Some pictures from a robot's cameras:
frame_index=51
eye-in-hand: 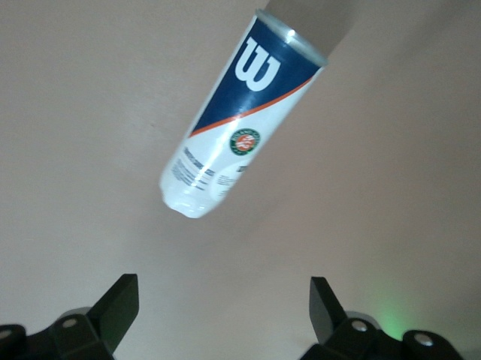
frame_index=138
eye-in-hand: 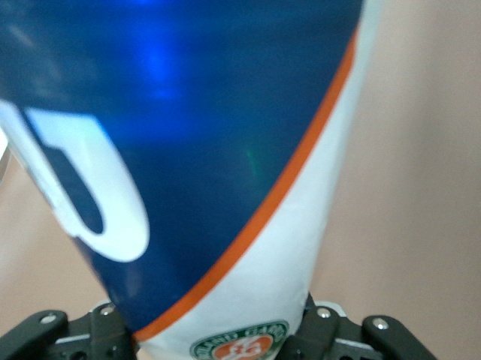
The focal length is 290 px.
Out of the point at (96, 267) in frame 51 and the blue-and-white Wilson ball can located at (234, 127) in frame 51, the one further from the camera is the point at (96, 267) in frame 51.
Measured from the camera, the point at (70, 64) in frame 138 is 4.1 centimeters away.
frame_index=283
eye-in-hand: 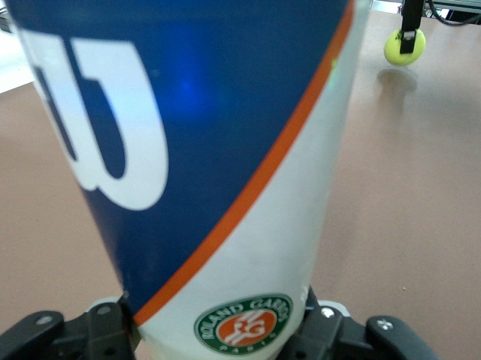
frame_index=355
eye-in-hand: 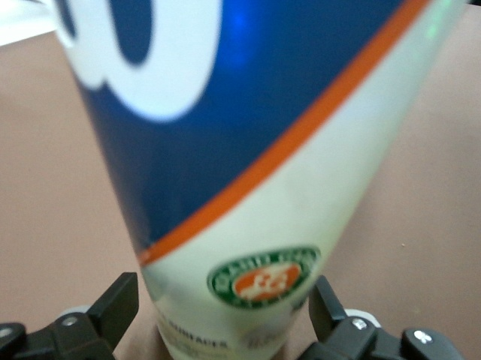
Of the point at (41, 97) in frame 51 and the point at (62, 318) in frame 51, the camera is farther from the point at (41, 97) in frame 51.
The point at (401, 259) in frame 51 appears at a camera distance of 42.5 centimeters.
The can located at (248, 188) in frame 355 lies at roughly 7.7 centimeters from the camera.
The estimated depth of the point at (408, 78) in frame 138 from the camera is 33.0 centimeters.
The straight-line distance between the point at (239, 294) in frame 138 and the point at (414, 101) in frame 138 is 33.6 centimeters.
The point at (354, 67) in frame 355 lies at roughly 7.1 centimeters from the camera.
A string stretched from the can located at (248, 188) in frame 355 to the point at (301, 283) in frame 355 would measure 4.9 centimeters.
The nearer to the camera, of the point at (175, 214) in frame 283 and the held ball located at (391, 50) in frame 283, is the point at (175, 214) in frame 283.
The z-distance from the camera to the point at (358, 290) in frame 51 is 47.0 centimeters.
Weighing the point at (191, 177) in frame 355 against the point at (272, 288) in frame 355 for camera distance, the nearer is the point at (191, 177) in frame 355.
